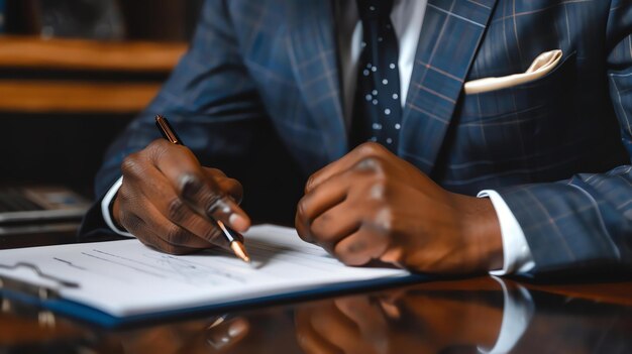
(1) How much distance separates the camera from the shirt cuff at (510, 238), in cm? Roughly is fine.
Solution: 90 cm
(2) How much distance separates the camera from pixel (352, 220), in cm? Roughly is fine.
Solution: 88 cm
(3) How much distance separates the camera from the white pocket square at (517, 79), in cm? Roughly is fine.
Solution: 107 cm
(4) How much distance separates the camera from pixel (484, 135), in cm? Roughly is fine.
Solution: 111 cm
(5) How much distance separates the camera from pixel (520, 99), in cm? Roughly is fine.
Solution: 109 cm
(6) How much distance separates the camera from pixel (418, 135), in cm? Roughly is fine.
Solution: 110 cm
